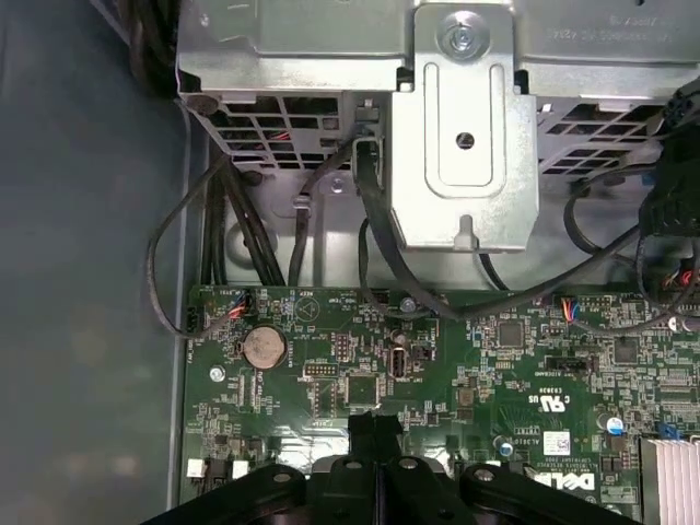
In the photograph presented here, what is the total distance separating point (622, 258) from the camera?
8.53 inches

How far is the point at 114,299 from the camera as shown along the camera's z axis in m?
0.156

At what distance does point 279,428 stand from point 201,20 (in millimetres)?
179

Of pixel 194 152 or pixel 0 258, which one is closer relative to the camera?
pixel 0 258

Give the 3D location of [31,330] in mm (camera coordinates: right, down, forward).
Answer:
(-85, 17, 114)

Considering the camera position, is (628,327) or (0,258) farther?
(628,327)

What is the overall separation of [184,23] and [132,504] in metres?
0.183

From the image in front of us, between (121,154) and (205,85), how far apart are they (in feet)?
0.140

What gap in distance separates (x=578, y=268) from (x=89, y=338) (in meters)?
0.208

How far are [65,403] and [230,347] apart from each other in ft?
0.305

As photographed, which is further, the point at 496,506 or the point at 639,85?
the point at 639,85

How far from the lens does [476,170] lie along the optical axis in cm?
14.1

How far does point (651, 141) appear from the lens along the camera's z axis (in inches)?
7.20

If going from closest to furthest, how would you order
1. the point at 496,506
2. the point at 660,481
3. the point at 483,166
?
the point at 496,506 < the point at 483,166 < the point at 660,481

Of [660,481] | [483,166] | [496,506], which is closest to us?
[496,506]

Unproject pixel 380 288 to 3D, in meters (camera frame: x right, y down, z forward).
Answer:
(0.015, 0.010, 0.220)

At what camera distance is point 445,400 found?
21.6 cm

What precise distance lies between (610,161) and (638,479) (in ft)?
0.517

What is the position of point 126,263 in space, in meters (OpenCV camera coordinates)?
(-0.085, -0.002, 0.164)

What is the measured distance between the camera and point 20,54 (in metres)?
0.112

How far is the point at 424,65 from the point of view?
0.146m

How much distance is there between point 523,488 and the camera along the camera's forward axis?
100mm

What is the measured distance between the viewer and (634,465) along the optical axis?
212 mm
